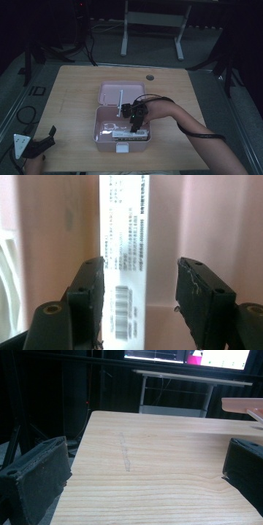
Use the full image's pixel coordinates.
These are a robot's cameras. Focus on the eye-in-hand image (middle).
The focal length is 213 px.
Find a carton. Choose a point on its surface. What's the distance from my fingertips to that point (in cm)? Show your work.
Where the fingertips would meet: pixel (137, 277), depth ≈ 11.2 cm
Carton: pixel (124, 222), depth ≈ 12.5 cm
Ahead = object depth - fingertip depth = 12.5 - 11.2 = 1.3 cm
Right of the fingertips ≈ -0.7 cm
Down from the fingertips ≈ -3.2 cm
Total distance = √(ahead² + right² + down²) = √(1.3² + (-0.7)² + (-3.2)²) = 3.5 cm
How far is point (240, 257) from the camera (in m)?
0.209
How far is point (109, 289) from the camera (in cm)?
13.3
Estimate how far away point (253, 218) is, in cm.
19.9
